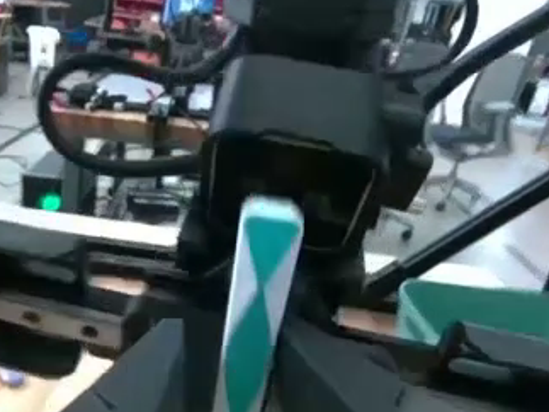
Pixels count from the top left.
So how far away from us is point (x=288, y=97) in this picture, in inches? Its depth is about 5.9 in.
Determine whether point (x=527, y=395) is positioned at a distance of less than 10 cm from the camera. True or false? false
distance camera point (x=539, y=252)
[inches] Maybe 132.0 in.
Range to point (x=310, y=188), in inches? Roughly 6.1 in.
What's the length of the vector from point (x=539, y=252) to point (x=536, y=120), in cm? My estimate is 226.0 cm.
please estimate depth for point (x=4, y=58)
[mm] Depth: 4746 mm.
